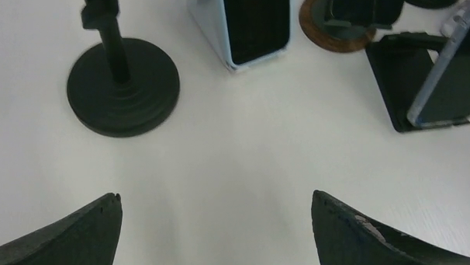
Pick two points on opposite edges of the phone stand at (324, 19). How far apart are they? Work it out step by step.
True span ≈ 8.9 cm
Edges: (303, 2), (361, 49)
Span in the image = √((361 - 303)² + (49 - 2)²) = 75 px
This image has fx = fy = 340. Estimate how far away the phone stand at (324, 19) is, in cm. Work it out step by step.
Depth = focal length × true span / span in the image = 340 × 8.9 / 75 = 40.3 cm
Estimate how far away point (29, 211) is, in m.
0.30
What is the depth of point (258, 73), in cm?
36.5
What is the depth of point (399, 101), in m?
0.35
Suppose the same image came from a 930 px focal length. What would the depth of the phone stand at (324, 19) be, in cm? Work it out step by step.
Depth = focal length × true span / span in the image = 930 × 8.9 / 75 = 110.4 cm
